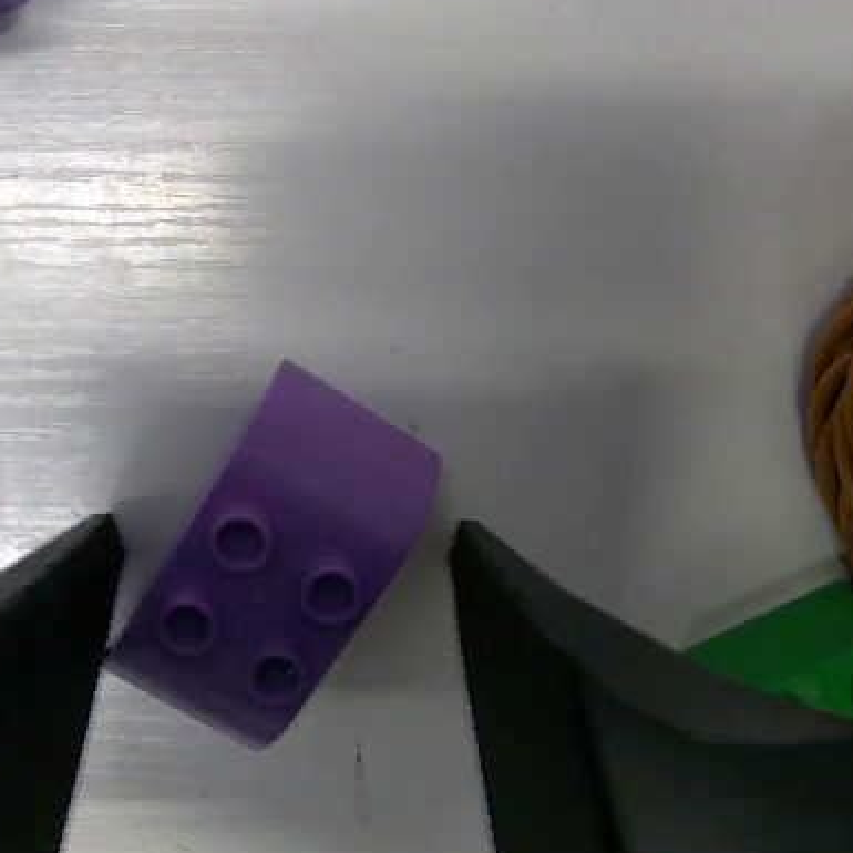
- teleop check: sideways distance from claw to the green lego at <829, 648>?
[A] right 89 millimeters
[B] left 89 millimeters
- [A] right 89 millimeters
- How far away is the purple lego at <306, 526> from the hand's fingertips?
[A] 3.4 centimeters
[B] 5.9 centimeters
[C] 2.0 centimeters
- [C] 2.0 centimeters
